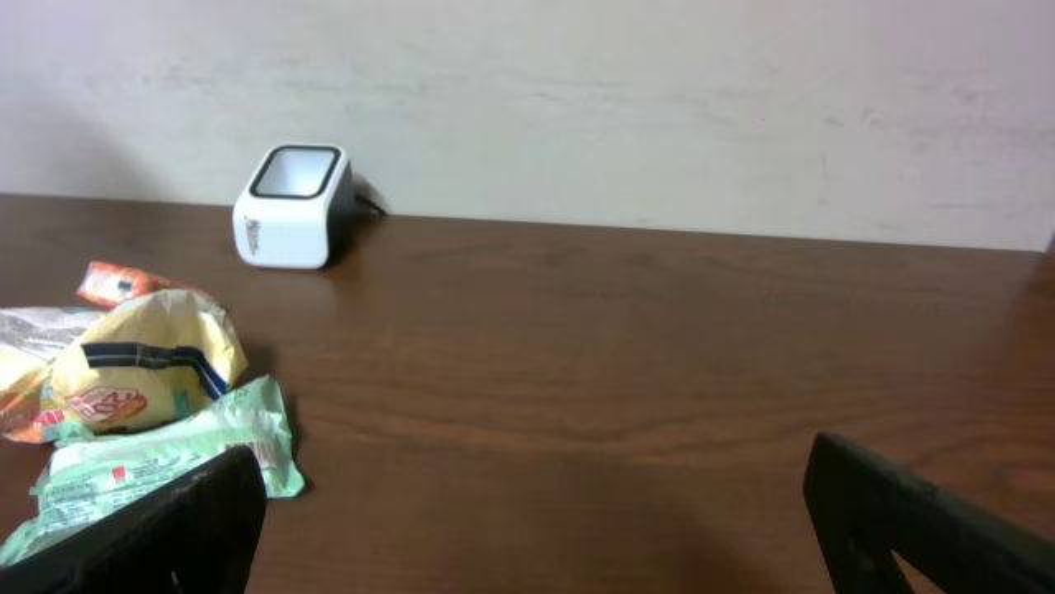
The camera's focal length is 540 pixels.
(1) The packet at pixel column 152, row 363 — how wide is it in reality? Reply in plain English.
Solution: The estimated width of the packet at pixel column 152, row 363 is 0.063 m.
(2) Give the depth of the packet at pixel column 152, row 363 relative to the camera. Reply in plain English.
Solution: Seen from the camera, the packet at pixel column 152, row 363 lies at a depth of 0.289 m.
